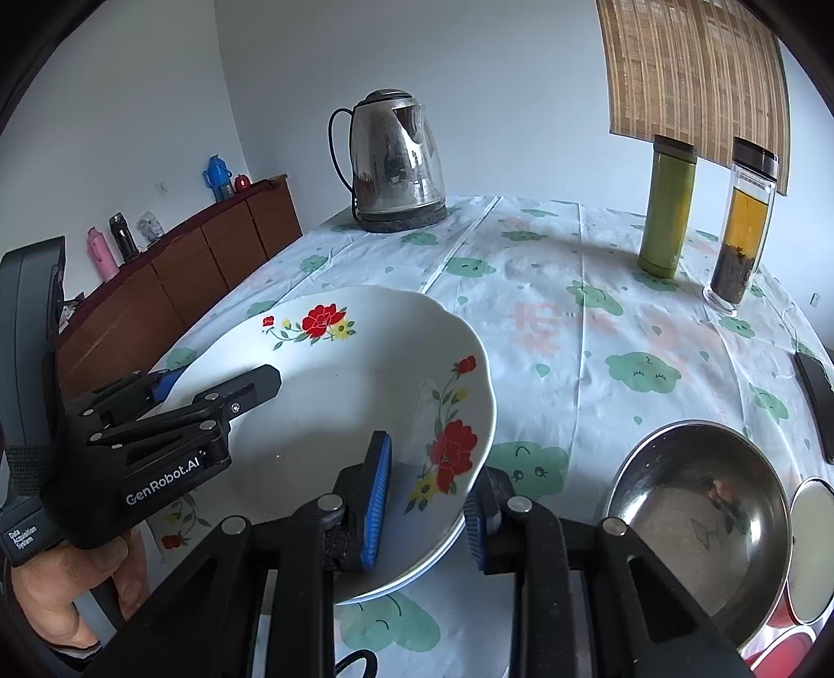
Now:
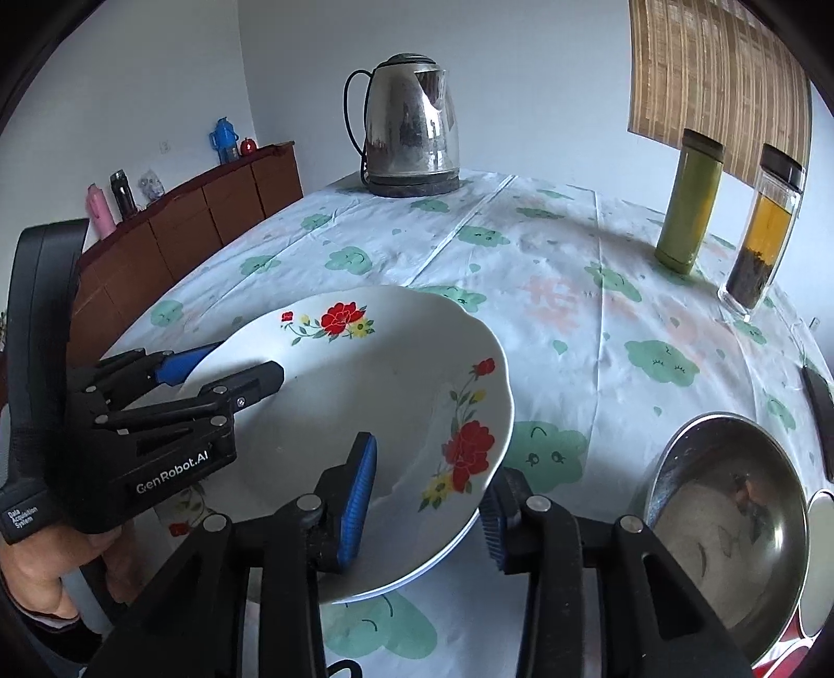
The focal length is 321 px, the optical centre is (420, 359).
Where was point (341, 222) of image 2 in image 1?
[337, 263]
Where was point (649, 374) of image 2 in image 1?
[630, 385]
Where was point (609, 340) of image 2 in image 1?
[590, 358]
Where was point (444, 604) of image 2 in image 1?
[444, 603]
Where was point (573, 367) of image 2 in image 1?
[554, 388]
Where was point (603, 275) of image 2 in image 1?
[585, 293]
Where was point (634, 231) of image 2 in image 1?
[618, 240]
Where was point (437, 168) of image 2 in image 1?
[423, 199]
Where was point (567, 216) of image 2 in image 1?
[551, 235]
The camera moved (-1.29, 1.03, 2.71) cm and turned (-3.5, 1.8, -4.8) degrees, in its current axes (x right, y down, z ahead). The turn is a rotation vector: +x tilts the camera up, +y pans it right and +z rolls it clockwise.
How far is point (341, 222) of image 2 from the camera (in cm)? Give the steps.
Same point in image 1: (337, 263)
Lens distortion: too large to triangulate
Depth by eye ≈ 39.8 cm
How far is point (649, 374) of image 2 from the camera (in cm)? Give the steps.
Same point in image 1: (630, 385)
Lens distortion: too large to triangulate
Depth by eye ≈ 19.4 cm
